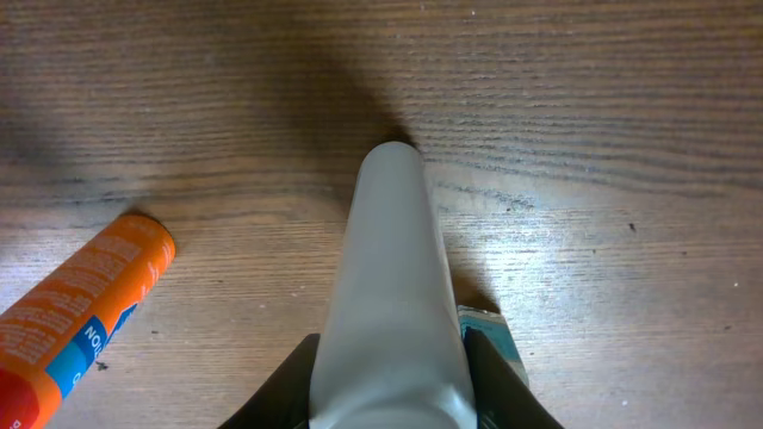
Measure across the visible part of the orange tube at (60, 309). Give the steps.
Actual size ≈ 2.7 cm
Opposite edges: (32, 288), (105, 344)
Apparent size = √((105 − 32)² + (344 − 288)²) = 92 px
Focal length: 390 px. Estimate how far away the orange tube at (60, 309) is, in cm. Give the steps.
Depth = focal length × actual size / apparent size = 390 × 2.7 / 92 = 11.4 cm
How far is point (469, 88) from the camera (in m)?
0.135
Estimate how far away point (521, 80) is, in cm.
13.4
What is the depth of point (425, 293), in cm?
8.9
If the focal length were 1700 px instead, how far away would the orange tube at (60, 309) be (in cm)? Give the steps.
Depth = focal length × actual size / apparent size = 1700 × 2.7 / 92 = 49.9 cm
